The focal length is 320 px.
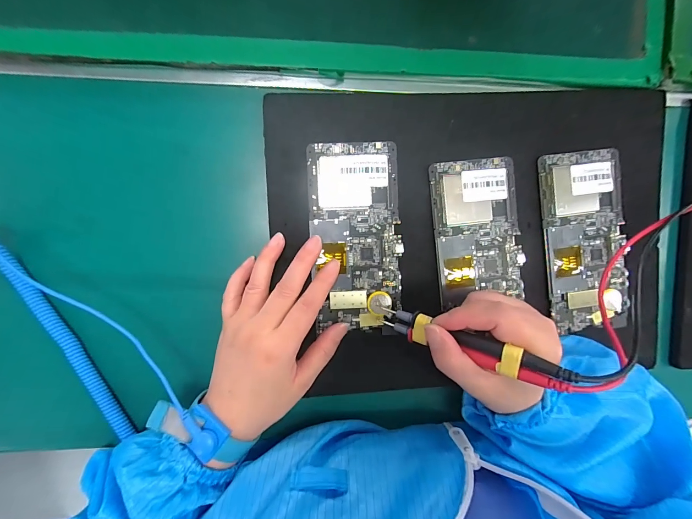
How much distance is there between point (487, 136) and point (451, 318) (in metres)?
0.16

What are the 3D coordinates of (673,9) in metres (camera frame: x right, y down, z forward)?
(0.280, -0.214, 0.274)

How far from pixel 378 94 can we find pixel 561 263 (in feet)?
0.69

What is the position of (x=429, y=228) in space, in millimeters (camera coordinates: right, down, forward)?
(71, -26, 272)

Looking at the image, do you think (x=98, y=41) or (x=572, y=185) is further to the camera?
(x=572, y=185)

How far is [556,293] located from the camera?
11.04 inches

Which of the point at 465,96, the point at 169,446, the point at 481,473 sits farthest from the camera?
the point at 465,96

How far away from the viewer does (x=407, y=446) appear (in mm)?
248

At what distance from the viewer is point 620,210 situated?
0.28 metres

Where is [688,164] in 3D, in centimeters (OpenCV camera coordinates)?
(32.1, -8.9, 29.9)

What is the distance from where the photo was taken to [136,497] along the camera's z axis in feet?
0.70

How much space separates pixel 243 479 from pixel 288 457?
0.04m

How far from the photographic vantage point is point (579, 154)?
277mm

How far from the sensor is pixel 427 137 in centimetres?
26.7

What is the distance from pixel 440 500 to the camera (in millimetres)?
206

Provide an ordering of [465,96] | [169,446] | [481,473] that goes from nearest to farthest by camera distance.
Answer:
[481,473]
[169,446]
[465,96]

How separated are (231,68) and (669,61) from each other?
0.37 m

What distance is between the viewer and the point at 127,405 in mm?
271

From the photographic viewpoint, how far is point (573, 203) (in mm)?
275

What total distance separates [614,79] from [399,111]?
0.19 m

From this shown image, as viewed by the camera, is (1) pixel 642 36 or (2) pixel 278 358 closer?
(2) pixel 278 358

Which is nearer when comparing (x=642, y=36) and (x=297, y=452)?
(x=297, y=452)

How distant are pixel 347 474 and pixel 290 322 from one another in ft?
0.37
